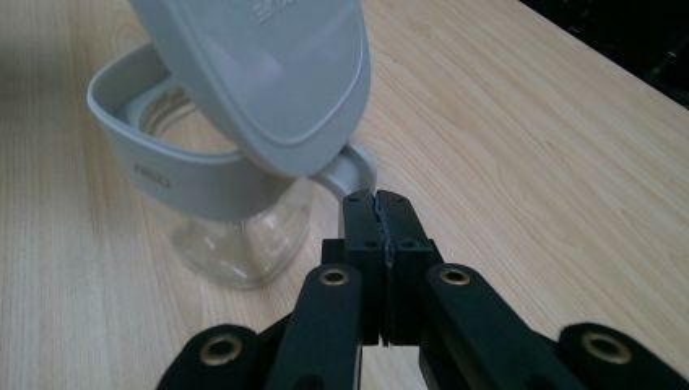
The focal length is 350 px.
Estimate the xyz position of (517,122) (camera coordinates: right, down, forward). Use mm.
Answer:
(154, -64, 312)

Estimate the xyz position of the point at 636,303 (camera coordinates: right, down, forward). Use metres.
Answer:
(0.180, 0.067, 0.216)

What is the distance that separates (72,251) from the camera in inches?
7.79

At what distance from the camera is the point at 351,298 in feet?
0.213

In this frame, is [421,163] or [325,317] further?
[421,163]

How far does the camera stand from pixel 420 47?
370 millimetres

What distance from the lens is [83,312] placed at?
0.179m

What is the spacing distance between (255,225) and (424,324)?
0.529 ft

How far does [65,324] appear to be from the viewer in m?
0.175

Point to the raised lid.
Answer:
(260,73)

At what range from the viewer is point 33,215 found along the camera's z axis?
8.22 inches

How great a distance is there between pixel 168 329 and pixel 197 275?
0.031 m

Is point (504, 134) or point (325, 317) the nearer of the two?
point (325, 317)

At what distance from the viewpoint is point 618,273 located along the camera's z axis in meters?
0.227

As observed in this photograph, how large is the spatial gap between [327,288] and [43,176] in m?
0.249

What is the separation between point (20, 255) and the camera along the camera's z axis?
0.193 meters

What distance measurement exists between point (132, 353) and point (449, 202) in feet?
0.676

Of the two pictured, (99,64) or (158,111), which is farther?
(99,64)

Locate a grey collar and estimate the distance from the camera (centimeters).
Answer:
(177, 179), 12.4 centimeters
